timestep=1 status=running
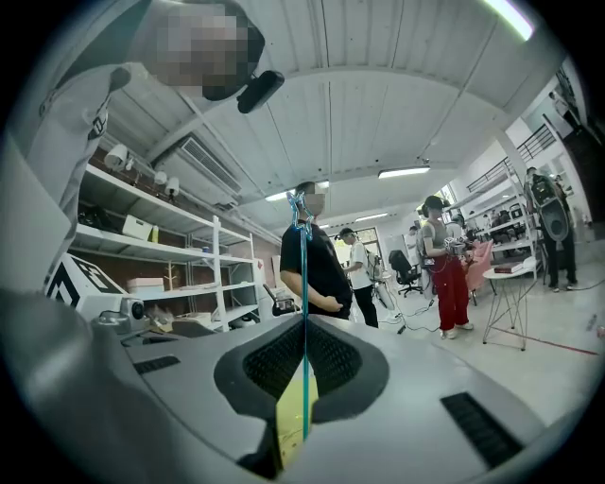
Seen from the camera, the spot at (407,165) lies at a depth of 8.6 ft.
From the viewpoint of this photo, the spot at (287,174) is 8.4 ft away.
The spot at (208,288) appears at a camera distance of 4.6 ft.
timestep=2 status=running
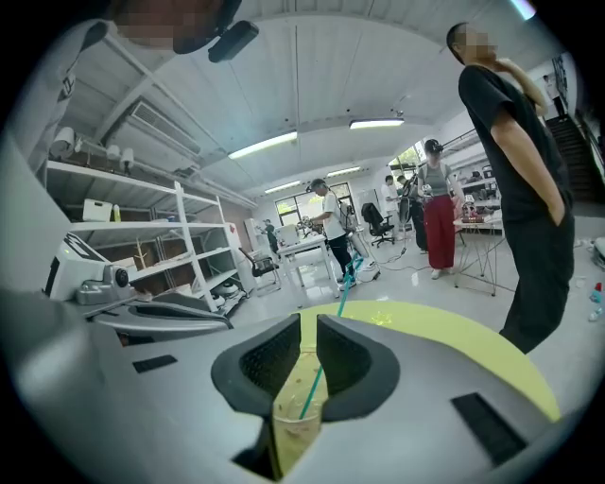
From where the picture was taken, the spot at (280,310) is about 6.3 ft away.
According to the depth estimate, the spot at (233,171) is 10.1 ft from the camera.
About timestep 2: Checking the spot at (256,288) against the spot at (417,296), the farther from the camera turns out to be the spot at (256,288).
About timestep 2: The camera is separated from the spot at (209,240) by 8.0 ft.
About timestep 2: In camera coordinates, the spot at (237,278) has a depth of 8.5 ft.
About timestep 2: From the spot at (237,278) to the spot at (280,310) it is 3.9 ft.
